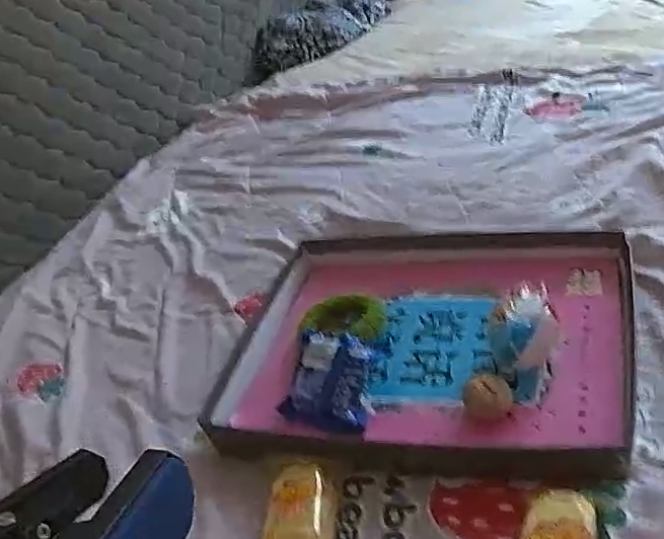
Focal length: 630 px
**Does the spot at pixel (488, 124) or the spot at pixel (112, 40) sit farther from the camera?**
spot at pixel (112, 40)

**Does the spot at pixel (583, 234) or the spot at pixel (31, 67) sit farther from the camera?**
spot at pixel (31, 67)

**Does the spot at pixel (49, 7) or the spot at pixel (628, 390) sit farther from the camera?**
spot at pixel (49, 7)

